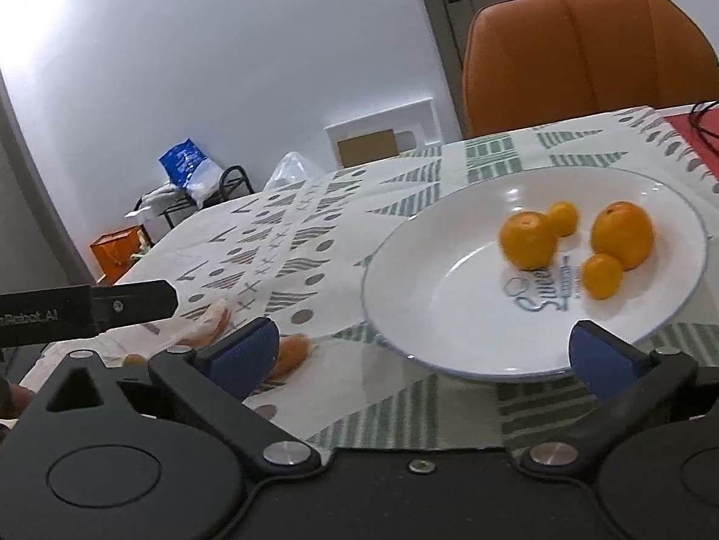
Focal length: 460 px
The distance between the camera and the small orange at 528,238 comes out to 0.282m.
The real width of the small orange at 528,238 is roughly 0.037m.
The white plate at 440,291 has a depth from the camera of 0.296m.
